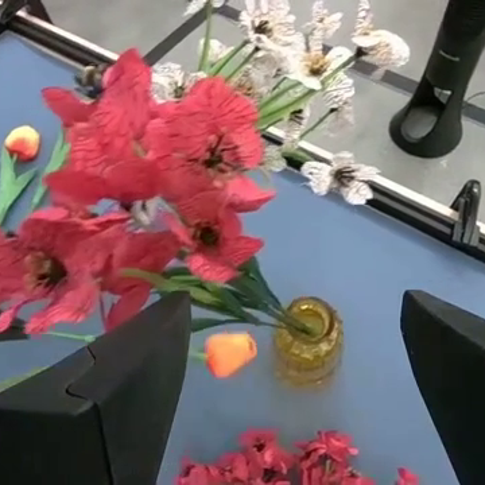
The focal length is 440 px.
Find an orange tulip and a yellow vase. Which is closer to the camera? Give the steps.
Orange tulip: pixel (23, 136), depth ≈ 52.1 cm
Yellow vase: pixel (309, 352), depth ≈ 32.6 cm
Depths: 32.6 < 52.1
Answer: yellow vase
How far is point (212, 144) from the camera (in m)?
0.14
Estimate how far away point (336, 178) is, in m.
0.18
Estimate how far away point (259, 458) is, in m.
0.35
